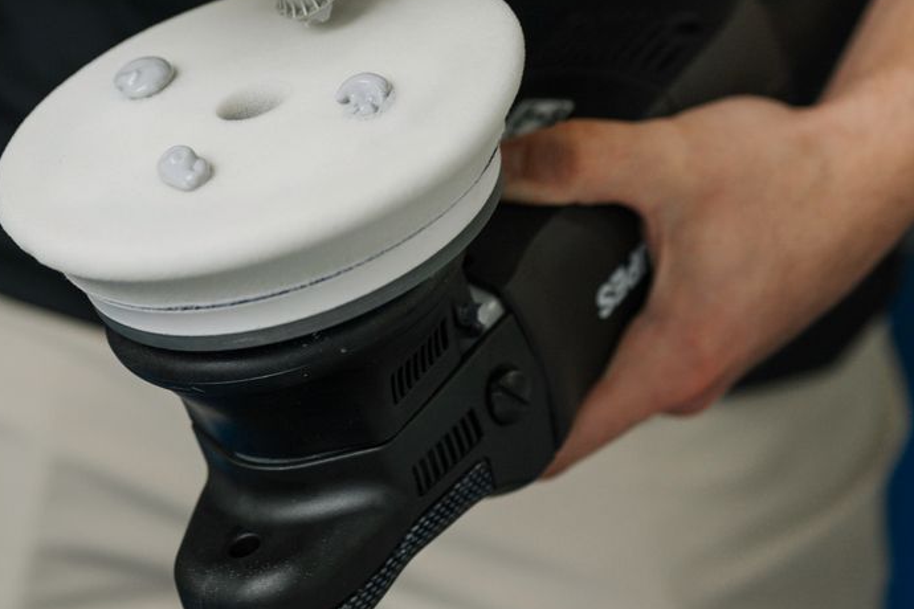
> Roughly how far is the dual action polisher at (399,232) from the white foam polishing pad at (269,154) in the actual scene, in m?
roughly 0.042 m
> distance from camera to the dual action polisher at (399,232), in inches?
Close to 35.8 in.
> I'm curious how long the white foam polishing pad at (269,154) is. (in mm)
149 mm or so.
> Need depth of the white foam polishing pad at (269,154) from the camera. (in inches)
Roughly 36.0 in from the viewpoint.
